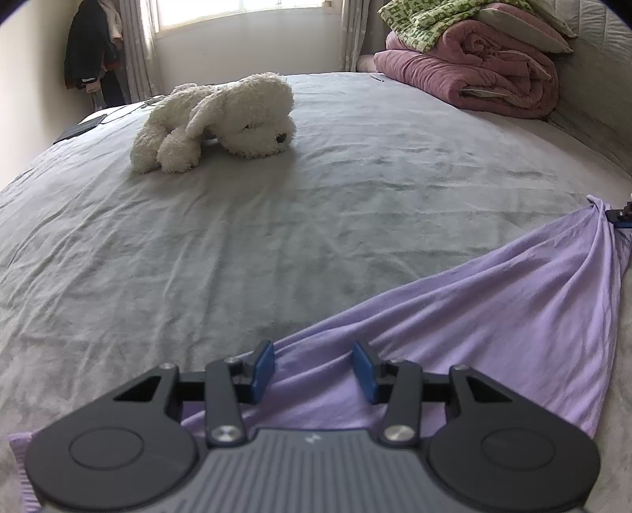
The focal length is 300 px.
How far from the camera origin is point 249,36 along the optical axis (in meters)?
1.615

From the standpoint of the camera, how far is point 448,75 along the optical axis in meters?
0.635

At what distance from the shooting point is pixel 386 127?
0.473 metres

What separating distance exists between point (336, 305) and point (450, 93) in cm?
79.0

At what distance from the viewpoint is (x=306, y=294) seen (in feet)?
0.664

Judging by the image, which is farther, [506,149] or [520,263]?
[506,149]

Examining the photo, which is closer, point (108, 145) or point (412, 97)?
point (108, 145)

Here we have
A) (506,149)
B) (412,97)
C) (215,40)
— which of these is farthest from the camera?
(215,40)

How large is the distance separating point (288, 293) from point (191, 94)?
39.5 centimetres

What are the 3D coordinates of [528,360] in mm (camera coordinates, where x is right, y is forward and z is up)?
(141, 149, -54)

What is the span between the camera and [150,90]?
5.444 ft

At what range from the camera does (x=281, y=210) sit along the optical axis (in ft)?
0.910

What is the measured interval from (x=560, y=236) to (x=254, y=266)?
12.83 inches

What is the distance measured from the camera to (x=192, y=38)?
1541 mm

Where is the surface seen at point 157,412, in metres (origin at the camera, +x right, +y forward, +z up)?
(-0.038, 0.061, -0.034)

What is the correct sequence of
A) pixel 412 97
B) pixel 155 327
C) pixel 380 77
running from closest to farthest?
pixel 155 327, pixel 412 97, pixel 380 77

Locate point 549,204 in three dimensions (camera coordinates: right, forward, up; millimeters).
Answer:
(323, 297, 101)

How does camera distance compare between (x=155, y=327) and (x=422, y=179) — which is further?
(x=422, y=179)

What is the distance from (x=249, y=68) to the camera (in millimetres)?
1787

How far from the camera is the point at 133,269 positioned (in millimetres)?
226

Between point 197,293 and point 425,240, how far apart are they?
0.191 m

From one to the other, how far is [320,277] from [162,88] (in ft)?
8.067

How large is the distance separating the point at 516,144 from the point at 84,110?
2638 millimetres
